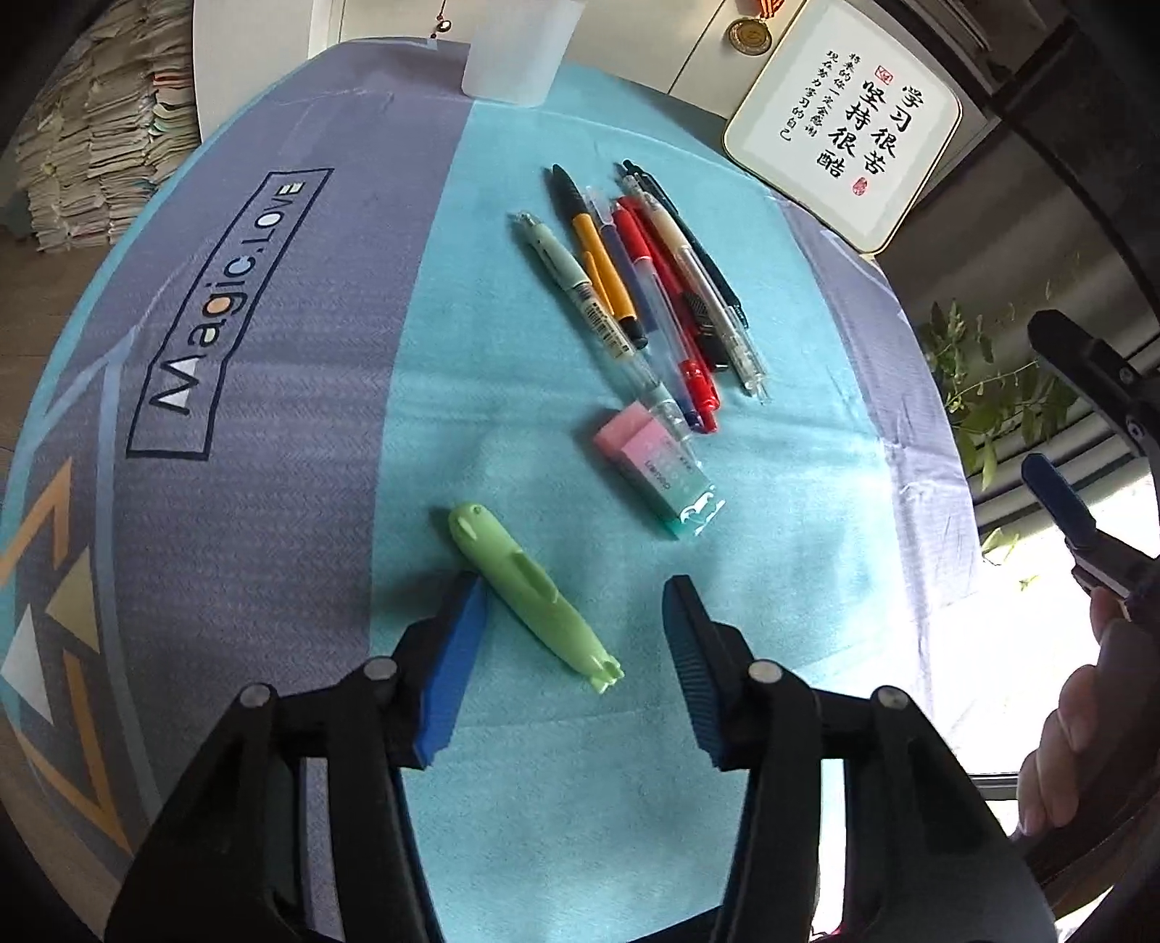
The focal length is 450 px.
Would a 3 cm slot accommodate the pale green pen seen at 513,574 widthwise?
a: No
b: Yes
Answer: b
depth from camera for the pale green pen seen at 513,574
a: 12.1 cm
b: 2.3 cm
c: 7.0 cm
d: 4.0 cm
Answer: a
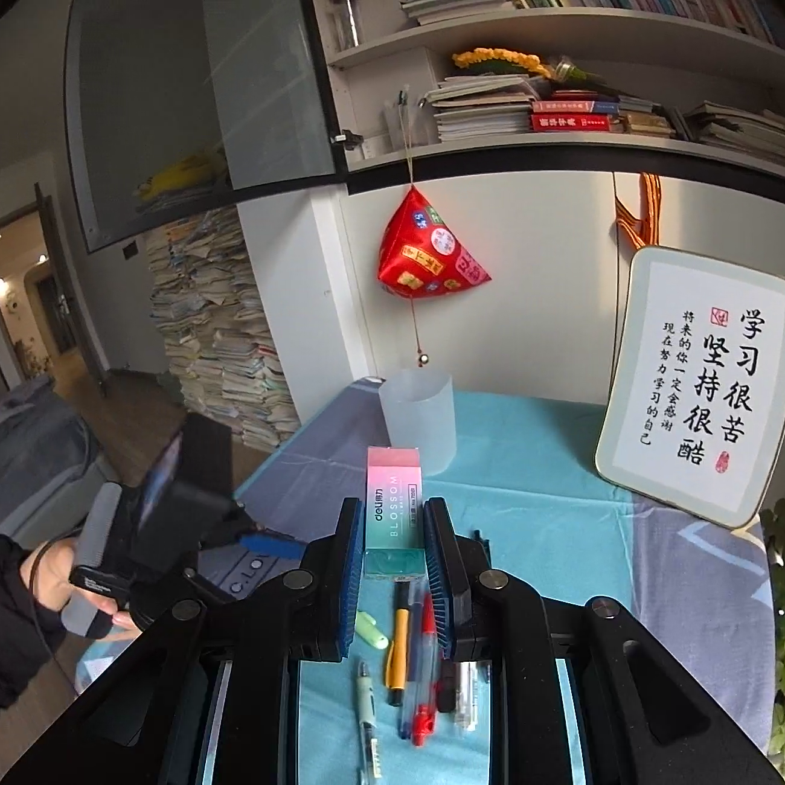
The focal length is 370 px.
Would a 10 cm slot accommodate the cup widthwise?
a: No
b: Yes
Answer: b
depth from camera for the red ornament seen at 424,260
a: 38.2 cm
b: 53.9 cm
Answer: b
